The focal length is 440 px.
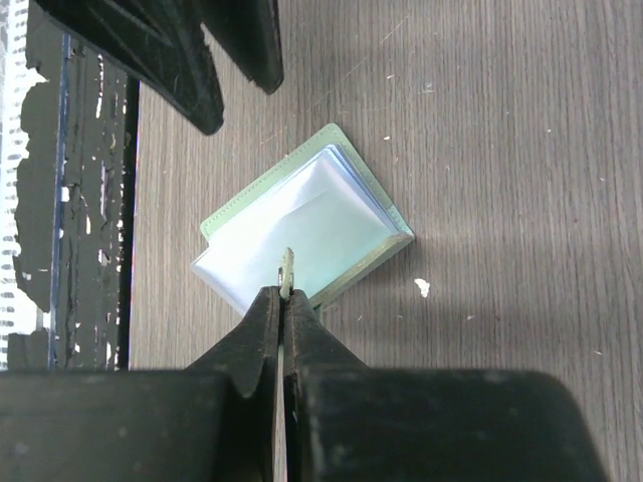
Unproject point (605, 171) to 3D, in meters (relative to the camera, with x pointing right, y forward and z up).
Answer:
(0.131, 0.211, 0.032)

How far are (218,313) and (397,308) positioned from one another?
0.109 meters

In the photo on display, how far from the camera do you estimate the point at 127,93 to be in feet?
0.988

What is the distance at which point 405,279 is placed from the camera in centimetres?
23.4

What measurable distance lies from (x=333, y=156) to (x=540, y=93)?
10.6cm

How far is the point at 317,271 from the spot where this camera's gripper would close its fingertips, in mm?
84

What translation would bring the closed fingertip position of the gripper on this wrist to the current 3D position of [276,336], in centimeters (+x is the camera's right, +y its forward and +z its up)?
(0.4, -4.7, -0.3)

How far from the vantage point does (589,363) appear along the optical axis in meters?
0.206

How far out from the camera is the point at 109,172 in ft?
0.991

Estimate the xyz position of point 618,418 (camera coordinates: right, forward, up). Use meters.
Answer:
(0.132, 0.201, -0.079)

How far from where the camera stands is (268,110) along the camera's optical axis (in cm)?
26.6

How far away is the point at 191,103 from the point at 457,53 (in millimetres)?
148

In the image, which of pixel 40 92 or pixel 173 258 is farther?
pixel 40 92

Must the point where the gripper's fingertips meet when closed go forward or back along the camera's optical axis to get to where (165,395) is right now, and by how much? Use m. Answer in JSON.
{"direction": "back", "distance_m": 0.116}

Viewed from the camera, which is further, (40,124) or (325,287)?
(40,124)

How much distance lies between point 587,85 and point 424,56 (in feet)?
0.260

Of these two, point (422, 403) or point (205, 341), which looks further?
point (205, 341)

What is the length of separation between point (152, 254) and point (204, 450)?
0.269 metres

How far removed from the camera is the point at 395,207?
23.8 centimetres

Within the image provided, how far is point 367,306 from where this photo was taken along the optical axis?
238 mm

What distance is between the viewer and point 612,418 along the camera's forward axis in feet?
0.662

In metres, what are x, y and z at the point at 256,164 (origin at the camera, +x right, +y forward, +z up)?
(-0.040, 0.266, 0.047)

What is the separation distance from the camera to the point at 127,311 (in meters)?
0.287

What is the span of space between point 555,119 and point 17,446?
244 mm

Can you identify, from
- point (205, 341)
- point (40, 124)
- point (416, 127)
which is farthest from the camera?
point (40, 124)

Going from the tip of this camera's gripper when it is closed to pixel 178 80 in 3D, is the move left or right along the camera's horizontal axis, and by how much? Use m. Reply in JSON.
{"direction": "left", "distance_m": 0.040}

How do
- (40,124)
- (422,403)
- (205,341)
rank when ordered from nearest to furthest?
(422,403) → (205,341) → (40,124)
